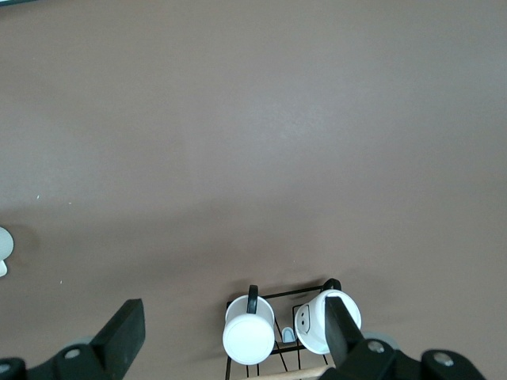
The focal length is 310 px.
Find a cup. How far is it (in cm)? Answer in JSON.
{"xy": [249, 332], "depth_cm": 51.7}
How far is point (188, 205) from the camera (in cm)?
63.4
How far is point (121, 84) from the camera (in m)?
0.602
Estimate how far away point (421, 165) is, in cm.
63.3
